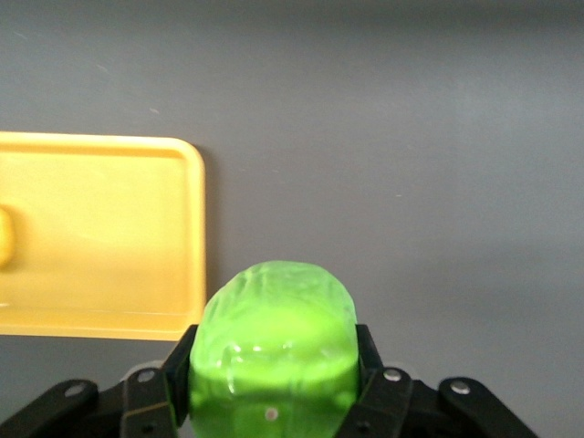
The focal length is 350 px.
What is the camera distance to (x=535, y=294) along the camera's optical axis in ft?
1.605

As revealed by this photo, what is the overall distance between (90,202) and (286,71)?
0.312 metres

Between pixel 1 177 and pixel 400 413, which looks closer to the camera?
pixel 400 413

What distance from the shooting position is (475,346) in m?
0.501

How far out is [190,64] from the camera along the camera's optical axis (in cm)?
44.4

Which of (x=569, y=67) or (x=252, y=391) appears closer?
(x=252, y=391)

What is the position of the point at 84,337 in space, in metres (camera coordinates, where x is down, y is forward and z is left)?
(0.167, 0.500, 0.300)

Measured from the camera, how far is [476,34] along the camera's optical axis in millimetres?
438

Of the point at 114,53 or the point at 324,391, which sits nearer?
the point at 324,391

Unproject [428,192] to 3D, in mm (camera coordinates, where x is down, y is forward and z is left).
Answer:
(-38, 468, -178)

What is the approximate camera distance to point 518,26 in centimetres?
43.6

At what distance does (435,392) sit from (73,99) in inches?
20.42

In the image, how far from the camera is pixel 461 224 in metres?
0.474

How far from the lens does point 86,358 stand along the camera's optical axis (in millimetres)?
505

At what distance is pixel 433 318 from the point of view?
0.495 meters

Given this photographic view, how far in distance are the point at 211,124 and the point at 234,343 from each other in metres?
0.380

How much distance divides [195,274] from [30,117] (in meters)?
0.296
